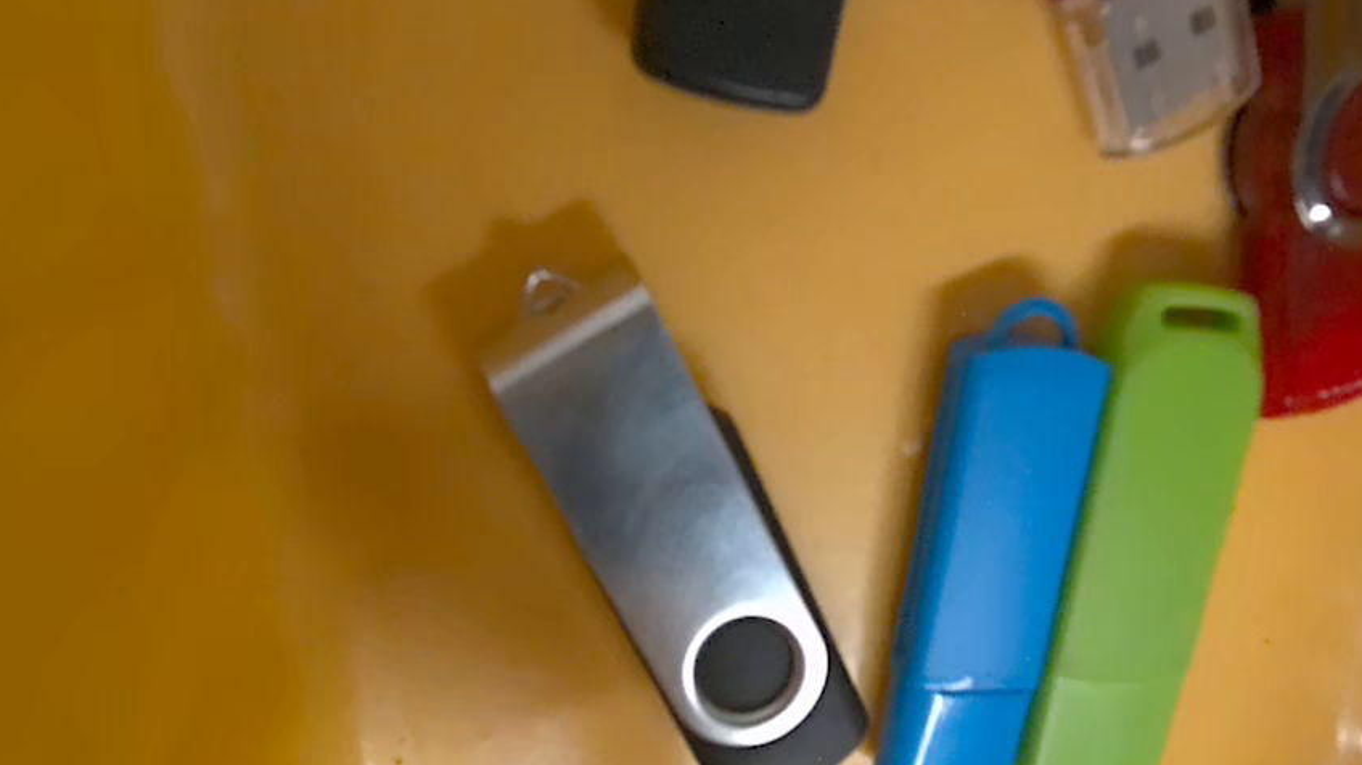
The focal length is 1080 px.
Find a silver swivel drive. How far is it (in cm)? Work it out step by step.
Position in the image: (676, 524)
Edge pixels: (593, 574), (759, 480)
Apparent size = √((759 - 593)² + (574 - 480)²) = 191 px
Physical size ≈ 1.9 cm
Distance = focal length × physical size / apparent size = 1080 × 1.9 / 191 = 10.7 cm
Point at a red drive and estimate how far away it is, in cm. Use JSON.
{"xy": [1330, 229], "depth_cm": 11.2}
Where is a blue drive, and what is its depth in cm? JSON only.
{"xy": [991, 561], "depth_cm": 12.0}
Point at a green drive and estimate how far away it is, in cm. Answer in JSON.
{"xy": [1139, 544], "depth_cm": 12.2}
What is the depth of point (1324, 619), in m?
0.14
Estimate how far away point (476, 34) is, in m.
0.10
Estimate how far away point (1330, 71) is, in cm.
10.6
